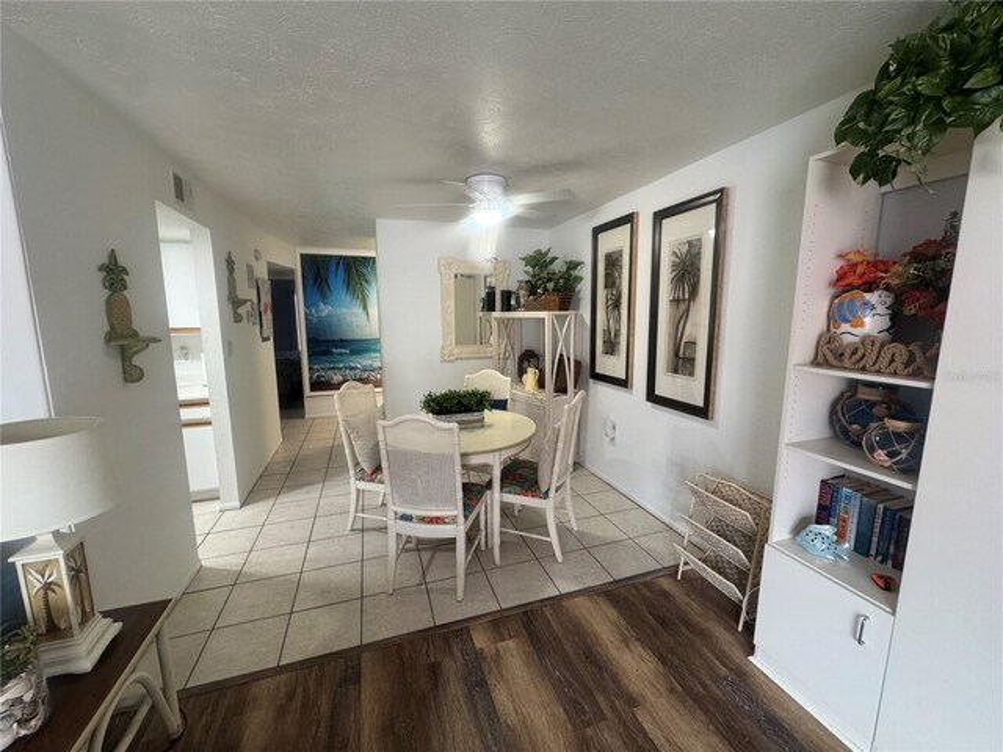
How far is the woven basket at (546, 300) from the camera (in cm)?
328.7
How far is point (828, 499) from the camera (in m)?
1.59
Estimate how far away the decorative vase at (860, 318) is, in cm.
137.5
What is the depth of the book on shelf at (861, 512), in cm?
152.0
